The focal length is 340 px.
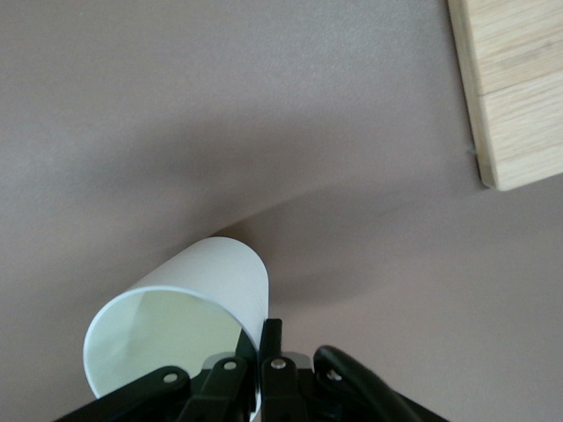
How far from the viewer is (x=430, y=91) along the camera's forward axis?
0.610ft

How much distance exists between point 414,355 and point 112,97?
255 millimetres

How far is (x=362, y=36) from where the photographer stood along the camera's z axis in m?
0.177

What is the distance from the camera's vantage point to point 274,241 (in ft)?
0.694

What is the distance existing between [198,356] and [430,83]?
193 millimetres

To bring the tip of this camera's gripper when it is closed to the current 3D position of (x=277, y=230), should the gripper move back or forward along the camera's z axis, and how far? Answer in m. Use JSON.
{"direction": "forward", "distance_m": 0.046}

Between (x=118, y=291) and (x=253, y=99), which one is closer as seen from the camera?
(x=253, y=99)

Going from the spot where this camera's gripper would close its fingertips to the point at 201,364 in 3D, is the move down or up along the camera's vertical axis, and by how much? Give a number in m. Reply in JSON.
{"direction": "down", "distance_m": 0.019}

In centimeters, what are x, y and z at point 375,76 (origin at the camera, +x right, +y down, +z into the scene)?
(5.0, -7.3, 18.3)

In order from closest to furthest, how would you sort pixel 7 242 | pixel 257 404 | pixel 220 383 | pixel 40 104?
pixel 220 383
pixel 257 404
pixel 40 104
pixel 7 242

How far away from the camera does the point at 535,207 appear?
207 millimetres

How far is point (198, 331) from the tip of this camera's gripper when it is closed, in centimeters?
4.6

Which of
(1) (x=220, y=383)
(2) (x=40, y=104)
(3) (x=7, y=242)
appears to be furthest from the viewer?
(3) (x=7, y=242)

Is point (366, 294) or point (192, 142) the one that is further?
point (366, 294)

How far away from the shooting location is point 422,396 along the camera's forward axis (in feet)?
0.824

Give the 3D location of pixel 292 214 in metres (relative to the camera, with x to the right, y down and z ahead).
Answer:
(0.006, 0.002, 0.206)

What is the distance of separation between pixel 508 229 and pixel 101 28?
260mm

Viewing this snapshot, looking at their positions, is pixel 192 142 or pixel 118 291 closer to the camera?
pixel 192 142

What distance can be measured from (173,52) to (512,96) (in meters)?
0.177

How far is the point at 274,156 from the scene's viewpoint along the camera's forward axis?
19.6 cm

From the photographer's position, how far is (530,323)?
23.3 cm

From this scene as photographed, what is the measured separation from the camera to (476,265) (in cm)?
21.9

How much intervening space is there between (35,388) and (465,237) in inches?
12.44

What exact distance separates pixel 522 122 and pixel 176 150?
0.617 feet

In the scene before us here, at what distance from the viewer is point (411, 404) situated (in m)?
0.096

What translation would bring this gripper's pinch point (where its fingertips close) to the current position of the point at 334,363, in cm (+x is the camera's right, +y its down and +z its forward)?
(2.8, -0.9, -5.1)

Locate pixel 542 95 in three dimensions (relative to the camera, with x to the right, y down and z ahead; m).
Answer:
(0.133, -0.060, 0.173)
